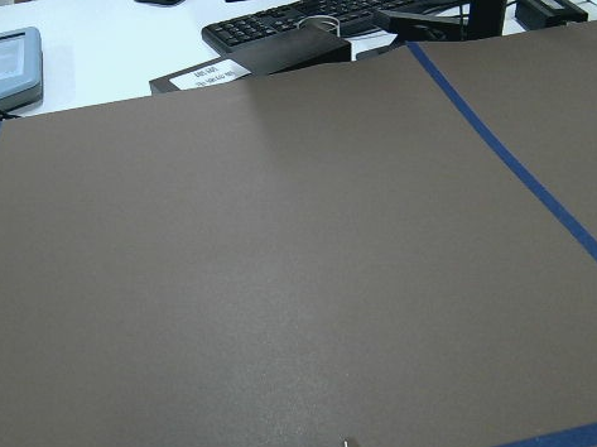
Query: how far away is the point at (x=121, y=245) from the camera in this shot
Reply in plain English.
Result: 0.379 m from the camera.
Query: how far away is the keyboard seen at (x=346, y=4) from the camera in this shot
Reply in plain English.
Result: 0.910 m from the camera.
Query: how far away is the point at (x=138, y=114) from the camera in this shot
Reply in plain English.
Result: 0.513 m from the camera.
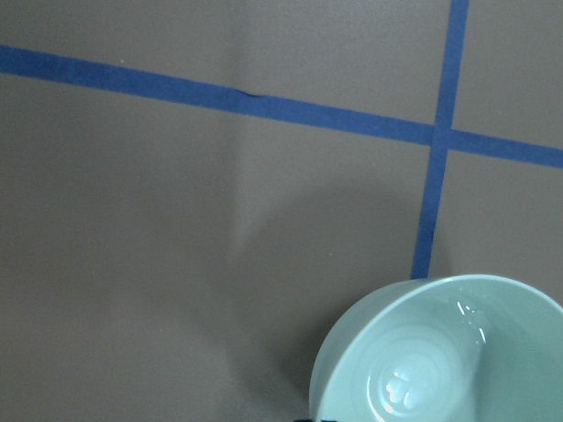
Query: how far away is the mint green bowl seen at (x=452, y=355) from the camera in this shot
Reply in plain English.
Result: 0.210 m from the camera.
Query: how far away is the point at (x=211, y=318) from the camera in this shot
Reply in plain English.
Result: 0.187 m from the camera.
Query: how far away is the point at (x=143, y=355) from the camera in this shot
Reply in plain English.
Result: 0.181 m from the camera.
